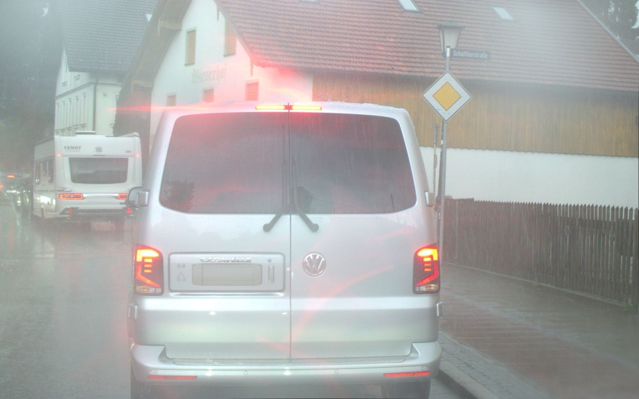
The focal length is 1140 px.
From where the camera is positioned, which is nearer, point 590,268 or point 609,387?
point 609,387

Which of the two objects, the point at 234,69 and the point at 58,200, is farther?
the point at 234,69

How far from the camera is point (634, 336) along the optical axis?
33.2 feet

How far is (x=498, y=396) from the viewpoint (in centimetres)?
625

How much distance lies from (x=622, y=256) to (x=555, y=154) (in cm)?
2638

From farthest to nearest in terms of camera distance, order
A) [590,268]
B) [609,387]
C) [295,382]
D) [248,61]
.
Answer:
1. [248,61]
2. [590,268]
3. [609,387]
4. [295,382]

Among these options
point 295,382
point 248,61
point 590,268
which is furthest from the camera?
point 248,61

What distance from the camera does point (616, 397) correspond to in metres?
7.53

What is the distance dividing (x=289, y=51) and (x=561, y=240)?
21.8 m

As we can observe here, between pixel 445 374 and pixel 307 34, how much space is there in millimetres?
30215

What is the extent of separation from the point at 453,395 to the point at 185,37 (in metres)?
38.3

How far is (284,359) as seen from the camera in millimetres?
6253

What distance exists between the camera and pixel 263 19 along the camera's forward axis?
36374mm

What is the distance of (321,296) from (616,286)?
264 inches

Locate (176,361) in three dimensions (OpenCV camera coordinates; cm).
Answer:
(-76, 90, 619)

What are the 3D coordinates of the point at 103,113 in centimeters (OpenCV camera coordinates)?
(-1119, -427, 5950)

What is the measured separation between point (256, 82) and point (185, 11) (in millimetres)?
6838

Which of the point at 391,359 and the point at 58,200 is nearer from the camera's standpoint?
the point at 391,359

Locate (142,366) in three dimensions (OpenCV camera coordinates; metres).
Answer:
(-0.95, 0.92, 6.16)

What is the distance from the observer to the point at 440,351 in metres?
6.28

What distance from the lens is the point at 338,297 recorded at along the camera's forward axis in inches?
250

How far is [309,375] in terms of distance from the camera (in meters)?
6.25

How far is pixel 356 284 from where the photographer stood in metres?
6.36
